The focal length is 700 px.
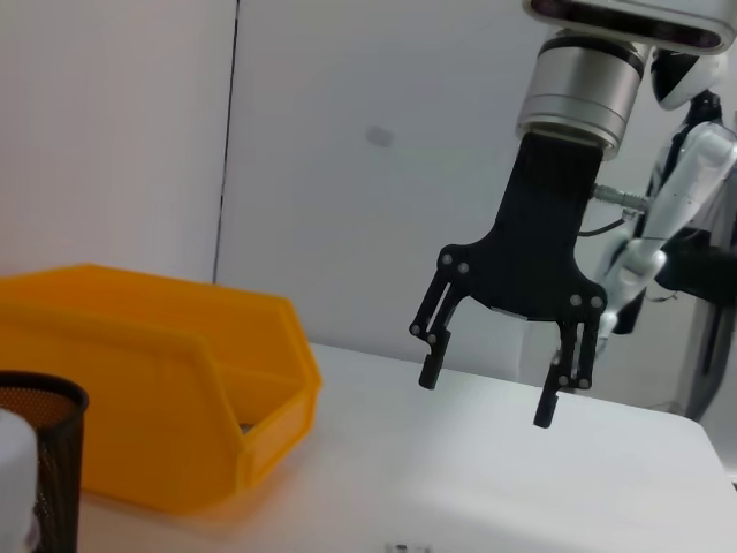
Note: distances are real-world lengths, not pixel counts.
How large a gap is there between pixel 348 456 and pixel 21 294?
0.27 metres

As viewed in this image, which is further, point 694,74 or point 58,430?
point 694,74

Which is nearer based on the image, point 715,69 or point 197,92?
point 197,92

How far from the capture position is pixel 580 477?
56.7 centimetres

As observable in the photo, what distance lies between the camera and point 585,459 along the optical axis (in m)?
0.60

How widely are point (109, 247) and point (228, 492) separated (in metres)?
0.36

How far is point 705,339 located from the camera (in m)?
1.96

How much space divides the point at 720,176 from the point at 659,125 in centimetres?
53.6

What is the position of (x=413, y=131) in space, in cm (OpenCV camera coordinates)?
(6.3, -17.4, 82.6)

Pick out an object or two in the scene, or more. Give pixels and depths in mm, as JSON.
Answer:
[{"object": "pen holder", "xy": [61, 472], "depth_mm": 317}]

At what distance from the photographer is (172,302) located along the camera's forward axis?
21.24 inches

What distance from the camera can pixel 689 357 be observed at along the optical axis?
81.51 inches

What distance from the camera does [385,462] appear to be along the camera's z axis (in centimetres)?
54.7

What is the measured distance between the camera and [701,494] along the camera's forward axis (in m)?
0.56

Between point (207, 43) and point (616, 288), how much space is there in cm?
138.0

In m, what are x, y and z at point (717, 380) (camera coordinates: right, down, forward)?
(0.945, 0.268, 1.877)

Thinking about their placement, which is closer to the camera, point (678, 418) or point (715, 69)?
point (678, 418)

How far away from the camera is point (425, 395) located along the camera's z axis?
2.352ft
